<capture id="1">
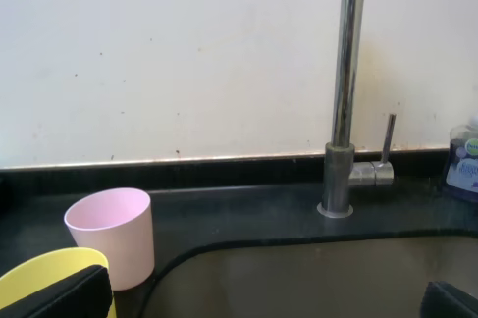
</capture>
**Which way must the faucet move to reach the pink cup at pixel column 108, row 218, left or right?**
Left

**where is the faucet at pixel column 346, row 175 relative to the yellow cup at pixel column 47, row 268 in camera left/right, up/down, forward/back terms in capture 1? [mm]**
Right by 270 millimetres; up by 73 millimetres; forward by 154 millimetres

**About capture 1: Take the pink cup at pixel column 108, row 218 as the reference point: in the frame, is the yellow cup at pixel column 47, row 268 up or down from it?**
Down

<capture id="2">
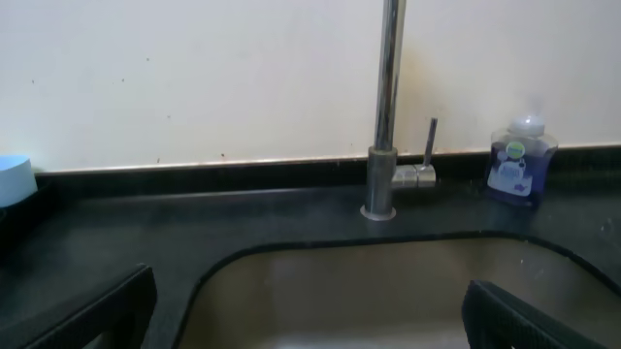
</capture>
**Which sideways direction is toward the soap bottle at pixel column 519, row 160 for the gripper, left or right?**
Right

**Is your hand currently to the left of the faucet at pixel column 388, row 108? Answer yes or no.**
Yes

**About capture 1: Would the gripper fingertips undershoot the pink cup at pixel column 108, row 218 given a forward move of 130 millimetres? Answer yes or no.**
Yes

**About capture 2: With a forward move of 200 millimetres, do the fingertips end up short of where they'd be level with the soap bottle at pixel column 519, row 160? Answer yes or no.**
Yes

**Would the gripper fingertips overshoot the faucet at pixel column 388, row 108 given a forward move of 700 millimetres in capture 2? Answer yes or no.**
Yes

